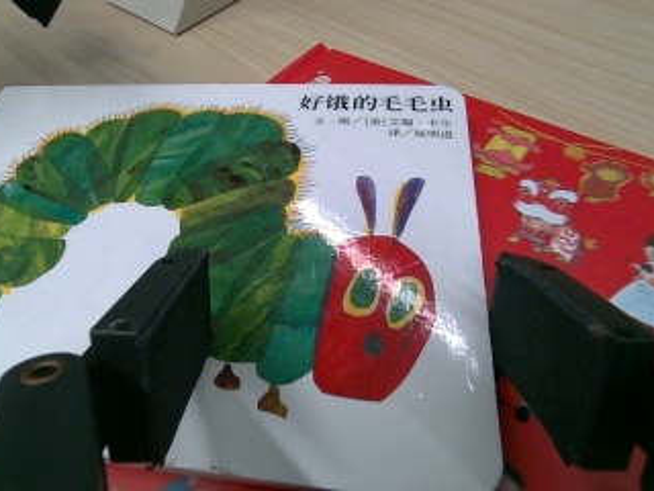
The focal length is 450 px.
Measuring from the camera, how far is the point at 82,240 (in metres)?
0.112

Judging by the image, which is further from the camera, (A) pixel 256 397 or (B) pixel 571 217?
(B) pixel 571 217

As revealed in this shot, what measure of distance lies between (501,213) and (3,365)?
133mm

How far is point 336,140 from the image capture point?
14.7cm

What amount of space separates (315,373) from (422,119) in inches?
4.06

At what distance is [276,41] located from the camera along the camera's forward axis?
0.222 meters

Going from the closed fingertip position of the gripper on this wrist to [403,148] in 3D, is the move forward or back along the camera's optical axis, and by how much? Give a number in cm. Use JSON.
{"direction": "forward", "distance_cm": 3.1}

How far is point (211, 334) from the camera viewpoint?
9.5 cm

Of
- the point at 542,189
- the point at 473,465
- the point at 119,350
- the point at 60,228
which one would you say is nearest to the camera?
the point at 119,350

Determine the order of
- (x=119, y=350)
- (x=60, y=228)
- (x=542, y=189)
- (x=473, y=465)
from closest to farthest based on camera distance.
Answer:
(x=119, y=350)
(x=473, y=465)
(x=60, y=228)
(x=542, y=189)

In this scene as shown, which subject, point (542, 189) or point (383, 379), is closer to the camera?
point (383, 379)

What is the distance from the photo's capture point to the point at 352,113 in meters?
0.161

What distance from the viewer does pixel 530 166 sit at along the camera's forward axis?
0.144m

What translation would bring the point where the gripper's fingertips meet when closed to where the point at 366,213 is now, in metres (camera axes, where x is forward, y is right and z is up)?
(0.007, 0.007, 0.015)

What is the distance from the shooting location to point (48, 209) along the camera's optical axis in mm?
122

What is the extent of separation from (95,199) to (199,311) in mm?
65

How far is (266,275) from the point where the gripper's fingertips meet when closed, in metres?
0.020

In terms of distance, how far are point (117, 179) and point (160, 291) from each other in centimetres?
7.5

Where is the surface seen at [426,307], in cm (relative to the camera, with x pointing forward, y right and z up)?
(9.8, 2.2, -1.4)

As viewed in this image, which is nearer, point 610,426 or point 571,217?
point 610,426

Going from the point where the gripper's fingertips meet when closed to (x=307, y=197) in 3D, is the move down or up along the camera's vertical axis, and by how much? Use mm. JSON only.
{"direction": "up", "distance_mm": 20}

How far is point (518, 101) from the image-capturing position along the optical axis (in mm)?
180

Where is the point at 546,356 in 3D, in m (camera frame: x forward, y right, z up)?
(0.075, 0.036, -0.018)

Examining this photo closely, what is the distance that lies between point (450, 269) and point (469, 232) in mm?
26

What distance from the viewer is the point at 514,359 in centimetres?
8.5

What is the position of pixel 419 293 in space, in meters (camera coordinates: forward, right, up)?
(0.101, 0.021, -0.011)

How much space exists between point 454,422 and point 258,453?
0.037 m
